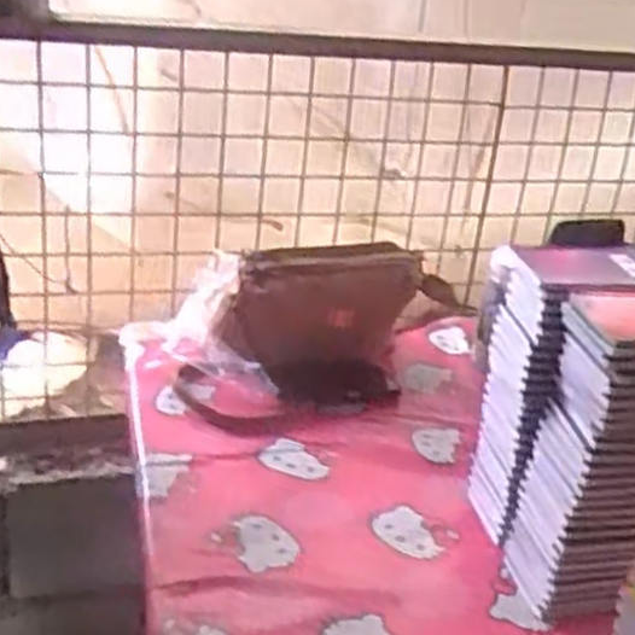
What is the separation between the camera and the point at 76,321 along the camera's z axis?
4.105ft

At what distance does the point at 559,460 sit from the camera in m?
0.817

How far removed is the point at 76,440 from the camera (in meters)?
1.307

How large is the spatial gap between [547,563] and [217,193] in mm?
622

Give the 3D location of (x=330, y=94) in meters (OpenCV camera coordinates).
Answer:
(0.016, -0.285, 1.196)

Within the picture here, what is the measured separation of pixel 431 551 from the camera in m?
0.911

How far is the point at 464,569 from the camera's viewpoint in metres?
0.890

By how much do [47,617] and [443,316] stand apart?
0.695m

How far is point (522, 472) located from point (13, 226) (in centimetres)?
68.8

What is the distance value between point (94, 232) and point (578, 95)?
685 mm

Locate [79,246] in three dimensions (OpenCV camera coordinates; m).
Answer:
(-0.302, -0.090, 1.207)

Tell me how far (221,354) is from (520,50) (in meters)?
0.560

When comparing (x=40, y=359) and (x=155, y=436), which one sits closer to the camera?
(x=155, y=436)

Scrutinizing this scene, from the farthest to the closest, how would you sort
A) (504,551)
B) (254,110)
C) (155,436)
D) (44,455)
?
1. (44,455)
2. (254,110)
3. (155,436)
4. (504,551)

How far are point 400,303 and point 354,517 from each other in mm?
320

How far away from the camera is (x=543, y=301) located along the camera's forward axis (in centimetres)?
81.1

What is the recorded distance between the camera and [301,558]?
887 mm

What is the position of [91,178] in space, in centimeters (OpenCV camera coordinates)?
(-27.7, -17.1, 116.3)

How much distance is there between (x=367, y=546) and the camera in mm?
915

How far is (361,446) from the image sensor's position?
3.462ft

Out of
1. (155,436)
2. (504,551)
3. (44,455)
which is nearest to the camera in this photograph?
(504,551)

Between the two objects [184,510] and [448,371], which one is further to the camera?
[448,371]
